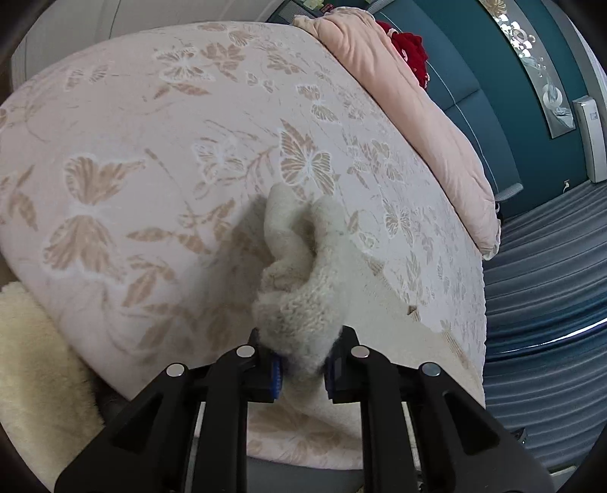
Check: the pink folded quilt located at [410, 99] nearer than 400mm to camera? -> no
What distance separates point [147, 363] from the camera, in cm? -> 14.5cm
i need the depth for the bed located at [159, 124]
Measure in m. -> 0.202m
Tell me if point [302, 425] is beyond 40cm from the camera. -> no
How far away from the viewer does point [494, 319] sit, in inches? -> 52.0in
